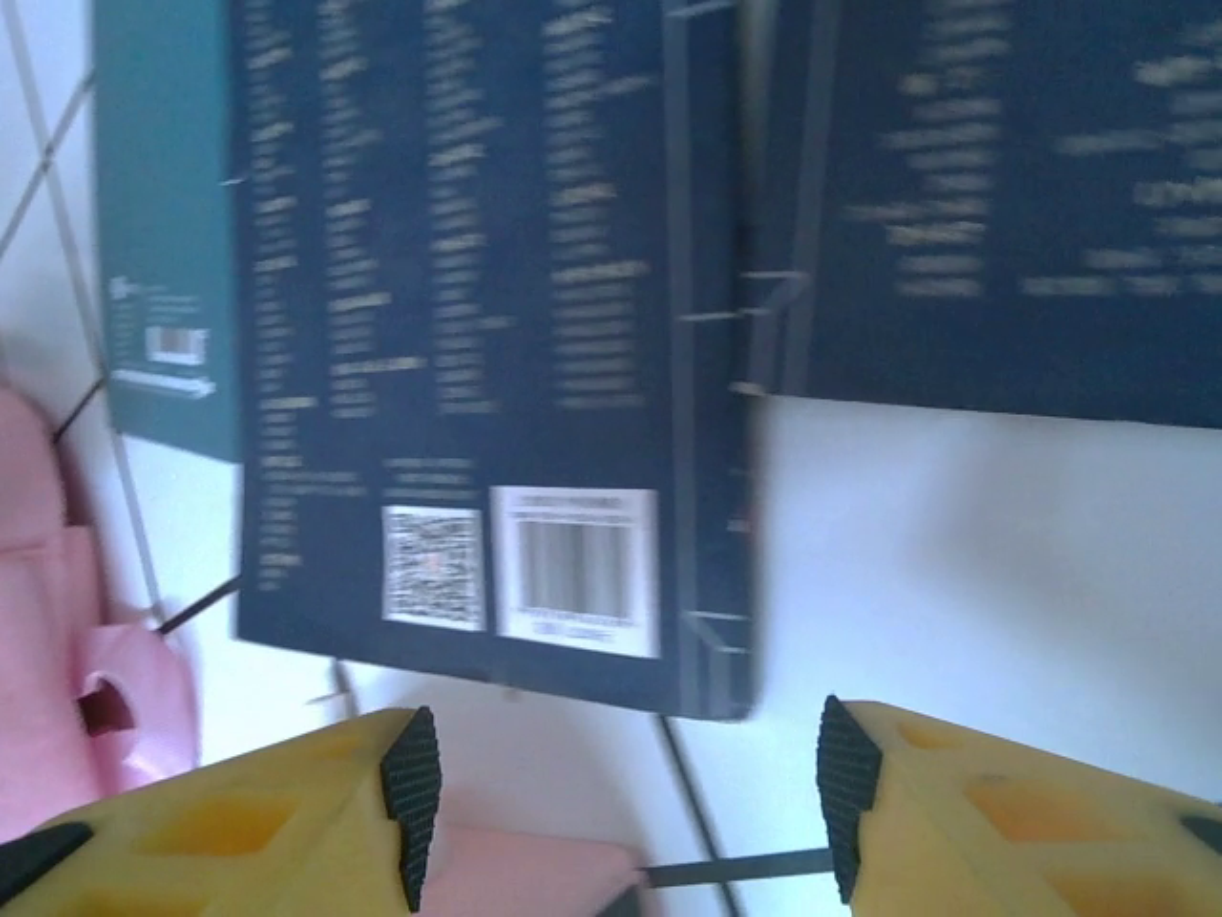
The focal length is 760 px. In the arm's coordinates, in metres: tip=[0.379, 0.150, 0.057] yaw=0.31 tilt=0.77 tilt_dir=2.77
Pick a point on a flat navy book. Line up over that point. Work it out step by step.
Flat navy book: at (476, 323)
Going straight down, the gripper lands at: (780, 665)
Offset right in the image ≈ -0.054 m
Offset up in the image ≈ 0.063 m
Image right, in the arm's axes = (cos(yaw), sin(yaw)) = (cos(0.31), sin(0.31)) = (0.952, 0.305)
Image up, in the arm's axes = (-sin(yaw), cos(yaw)) = (-0.305, 0.952)
Move = offset right × image right + offset up × image up = -0.054 × (0.952, 0.305) + 0.063 × (-0.305, 0.952) = (-0.071, 0.044) m
Target = tip + move = (0.379, 0.150) + (-0.071, 0.044) = (0.308, 0.194) m
Distance to move = √((-0.071)² + 0.044²) = 0.084 m
Lined up before moving (within 0.02 m)? 0.084 ≥ 0.02, so no
